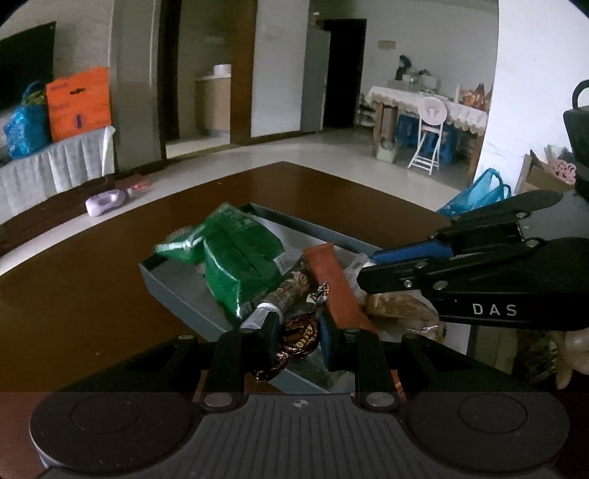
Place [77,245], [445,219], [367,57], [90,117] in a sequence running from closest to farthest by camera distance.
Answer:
[77,245], [445,219], [90,117], [367,57]

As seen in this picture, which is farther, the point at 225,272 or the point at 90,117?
the point at 90,117

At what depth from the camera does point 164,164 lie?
2317 mm

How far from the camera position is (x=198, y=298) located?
10.09 inches

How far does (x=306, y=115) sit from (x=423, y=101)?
2.029 metres

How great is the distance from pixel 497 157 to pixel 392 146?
2.047 m

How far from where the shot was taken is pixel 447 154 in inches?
129.13

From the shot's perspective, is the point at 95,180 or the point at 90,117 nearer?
the point at 90,117

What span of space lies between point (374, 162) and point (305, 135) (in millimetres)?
1509

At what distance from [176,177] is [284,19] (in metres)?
2.603

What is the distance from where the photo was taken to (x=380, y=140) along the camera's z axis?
307.8cm

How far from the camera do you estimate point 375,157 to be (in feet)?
10.420

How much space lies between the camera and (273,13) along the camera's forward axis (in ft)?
8.230

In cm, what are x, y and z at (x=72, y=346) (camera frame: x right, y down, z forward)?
(-24.4, 10.6, 20.5)

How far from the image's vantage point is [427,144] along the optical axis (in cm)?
318.0

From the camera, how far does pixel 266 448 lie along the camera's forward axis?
0.047 metres

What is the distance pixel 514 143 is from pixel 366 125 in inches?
189.36

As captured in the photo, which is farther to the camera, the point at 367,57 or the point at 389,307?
the point at 367,57

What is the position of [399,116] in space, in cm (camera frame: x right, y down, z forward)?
(154.5, -203.0, 374.6)

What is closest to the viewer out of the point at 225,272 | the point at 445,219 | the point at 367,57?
the point at 225,272

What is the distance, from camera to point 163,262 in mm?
289

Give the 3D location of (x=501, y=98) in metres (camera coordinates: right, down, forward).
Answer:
(0.954, -0.703, 0.894)

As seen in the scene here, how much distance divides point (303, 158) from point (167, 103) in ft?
7.675
